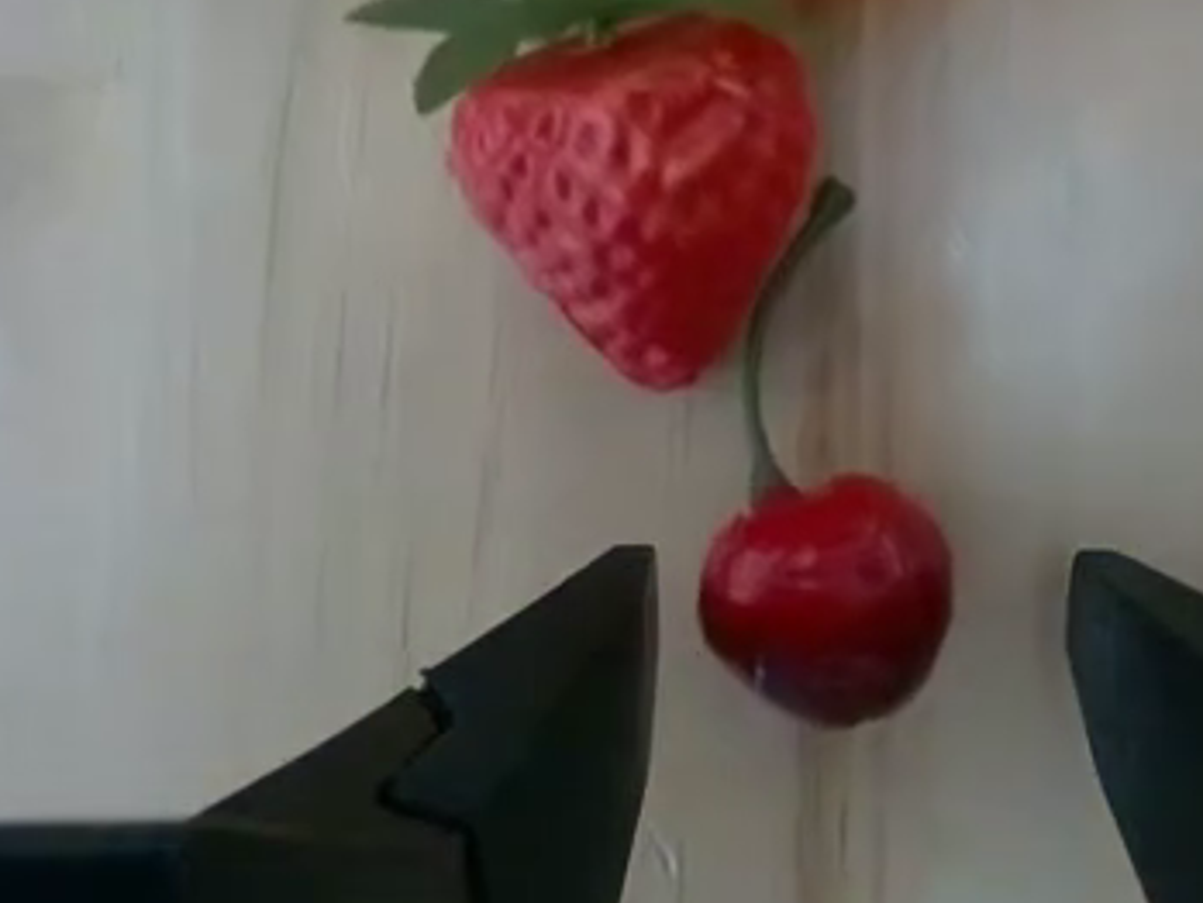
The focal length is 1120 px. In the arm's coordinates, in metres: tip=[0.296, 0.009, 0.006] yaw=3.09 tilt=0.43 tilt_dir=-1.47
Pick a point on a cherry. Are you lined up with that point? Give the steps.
Cherry: pixel (825, 597)
Spot straight below the gripper: (867, 595)
Offset right in the picture ≈ -0.003 m
Offset up in the picture ≈ 0.001 m
Picture right, in the arm's axes = (cos(yaw), sin(yaw)) = (cos(3.09), sin(3.09)) = (-0.999, 0.052)
Picture up, in the arm's axes = (-sin(yaw), cos(yaw)) = (-0.052, -0.999)
Move = offset right × picture right + offset up × picture up = -0.003 × (-0.999, 0.052) + 0.001 × (-0.052, -0.999) = (0.003, -0.001) m
Target = tip + move = (0.296, 0.009) + (0.003, -0.001) = (0.299, 0.008) m
Length of the move = √(0.003² + (-0.001)²) = 0.003 m
Lined up (within 0.02 m)? 0.003 < 0.02, so yes
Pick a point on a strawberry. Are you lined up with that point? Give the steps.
Strawberry: pixel (635, 184)
Spot straight below the gripper: (867, 595)
Offset right in the picture ≈ -0.018 m
Offset up in the picture ≈ 0.034 m
Picture right, in the arm's axes = (cos(yaw), sin(yaw)) = (cos(3.09), sin(3.09)) = (-0.999, 0.052)
Picture up, in the arm's axes = (-sin(yaw), cos(yaw)) = (-0.052, -0.999)
Move = offset right × picture right + offset up × picture up = -0.018 × (-0.999, 0.052) + 0.034 × (-0.052, -0.999) = (0.016, -0.035) m
Target = tip + move = (0.296, 0.009) + (0.016, -0.035) = (0.312, -0.026) m
Length of the move = √(0.016² + (-0.035)²) = 0.038 m
Lined up (within 0.02 m)? 0.038 ≥ 0.02, so no
